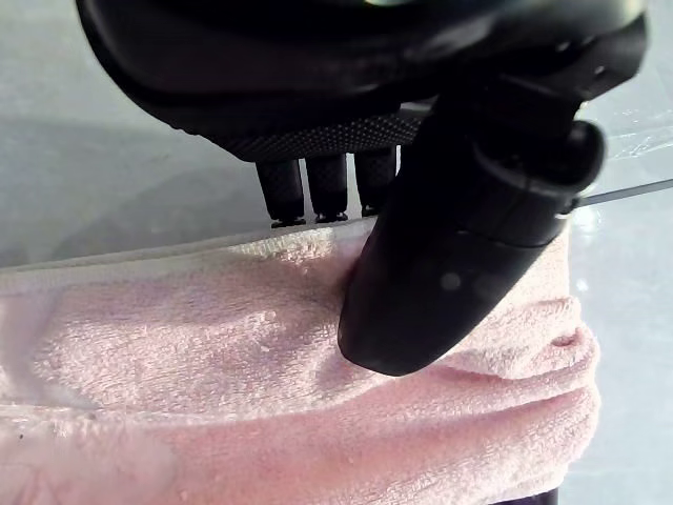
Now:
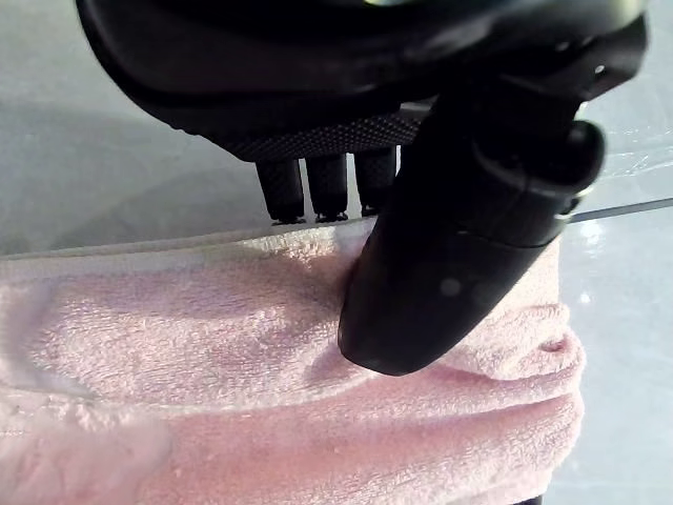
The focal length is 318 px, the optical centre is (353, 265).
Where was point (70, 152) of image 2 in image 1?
[55, 155]
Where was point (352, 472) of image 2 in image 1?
[370, 480]
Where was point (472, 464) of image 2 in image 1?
[494, 463]
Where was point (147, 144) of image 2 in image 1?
[136, 144]
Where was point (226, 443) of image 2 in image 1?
[236, 453]
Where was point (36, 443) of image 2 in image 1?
[32, 464]
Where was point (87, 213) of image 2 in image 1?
[76, 219]
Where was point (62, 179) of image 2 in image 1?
[47, 184]
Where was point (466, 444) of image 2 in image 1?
[486, 442]
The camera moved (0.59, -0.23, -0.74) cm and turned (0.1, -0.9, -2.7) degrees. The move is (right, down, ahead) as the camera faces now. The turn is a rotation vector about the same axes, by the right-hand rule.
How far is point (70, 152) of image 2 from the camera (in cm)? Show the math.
Match in image 1: (55, 155)
Lens distortion: small
With the camera's turn undone = (55, 155) rotated by (-0.1, 0.9, 2.7) degrees = (70, 144)
Parallax in y = 144 - 152 = -8 px, too small to triangulate
Depth ~ 20.2 cm
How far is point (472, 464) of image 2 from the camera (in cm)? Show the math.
Match in image 1: (494, 463)
Lens distortion: small
With the camera's turn undone = (494, 463) rotated by (-0.1, 0.9, 2.7) degrees = (491, 472)
Parallax in x = 491 - 472 = 19 px
Pixels from centre = 491 - 353 = 138 px
Depth = (focal length * move right - pixels from centre * move ahead) / parallax = (318 * 0.59 - 138 * (-0.74)) / 19 = (187.62 - (-102.12)) / 19 = 289.74 / 19 = 15.2 cm
